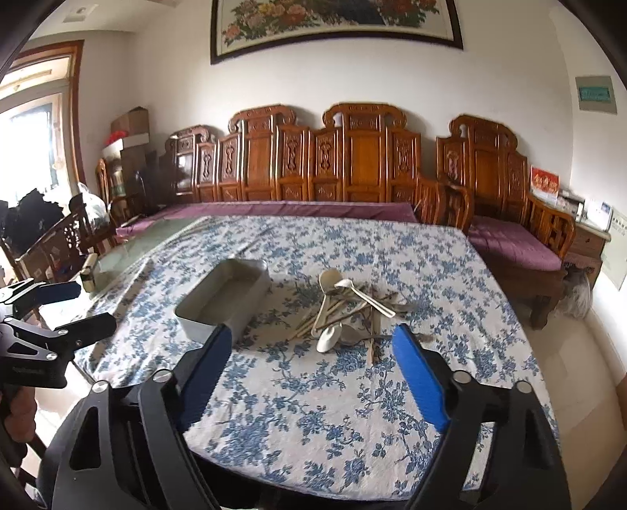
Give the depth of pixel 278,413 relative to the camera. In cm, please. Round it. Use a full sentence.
In camera coordinates, pixel 278,413 has a depth of 27cm.

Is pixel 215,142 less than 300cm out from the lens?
yep

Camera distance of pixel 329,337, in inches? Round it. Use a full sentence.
In this image, the depth of pixel 329,337 is roughly 14in.

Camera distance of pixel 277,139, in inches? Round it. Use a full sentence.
The depth of pixel 277,139 is 57in.

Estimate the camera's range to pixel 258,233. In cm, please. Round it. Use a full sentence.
The z-distance from the camera to pixel 258,233 is 80cm.

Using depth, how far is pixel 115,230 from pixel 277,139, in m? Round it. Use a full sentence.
The estimated distance from pixel 277,139 to pixel 115,230 is 1.41m.

